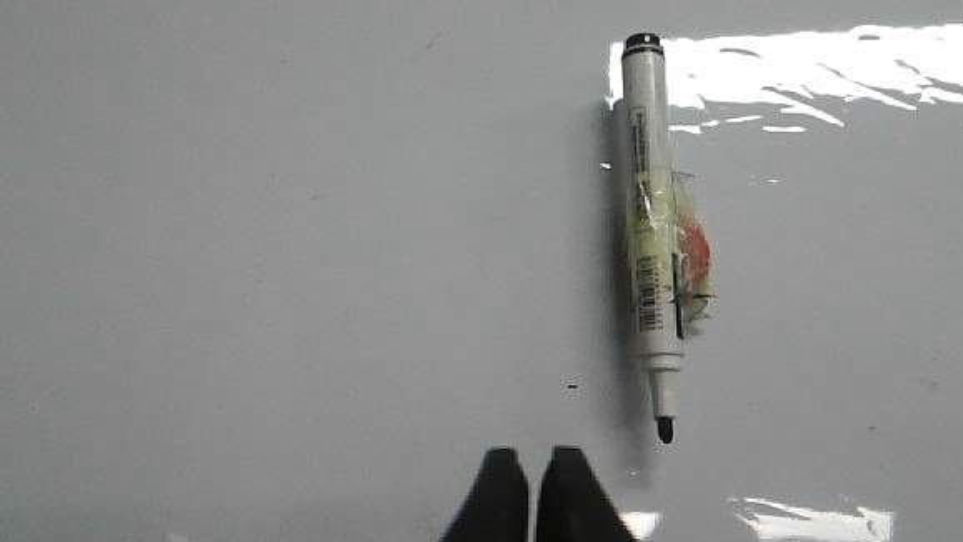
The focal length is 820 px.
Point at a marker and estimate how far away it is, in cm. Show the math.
Pixel: (653, 210)
Opposite edges: (641, 33), (663, 440)
Size in the image = sqrt((663 - 641)^2 + (440 - 33)^2) = 408 px
True size ≈ 13.4 cm
Distance = focal length * true size / size in the image = 820 * 13.4 / 408 = 26.9 cm
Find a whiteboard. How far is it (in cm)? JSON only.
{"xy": [309, 180], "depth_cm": 28.8}
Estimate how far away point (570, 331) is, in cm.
27.4
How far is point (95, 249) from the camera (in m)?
0.279
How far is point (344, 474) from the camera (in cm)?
25.9
